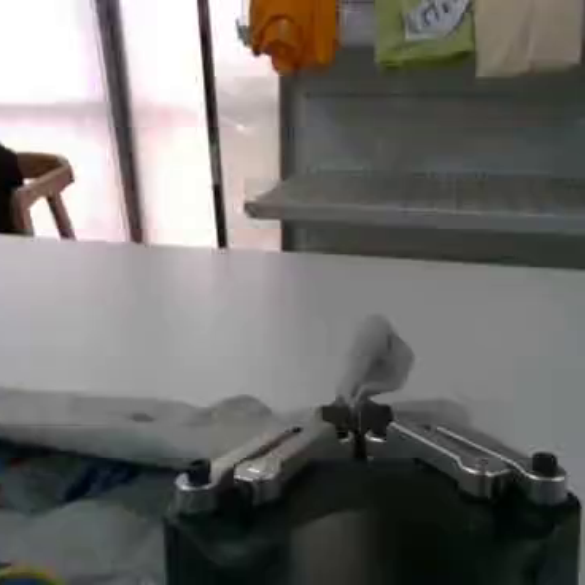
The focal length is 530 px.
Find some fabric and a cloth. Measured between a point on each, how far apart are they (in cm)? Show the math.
Fabric: at (294, 24), depth ~ 103.3 cm
Cloth: at (528, 29), depth ~ 96.2 cm
Gap in the image plane ~ 43.9 cm
Depth gap = 103.3 - 96.2 = 7.1 cm
Straight-line distance = sqrt(gap in the image plane**2 + depth gap**2) = sqrt(43.9**2 + 7.1**2) = 44.5 cm
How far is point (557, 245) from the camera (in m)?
1.40
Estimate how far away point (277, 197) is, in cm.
123.3
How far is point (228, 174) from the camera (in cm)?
180.0
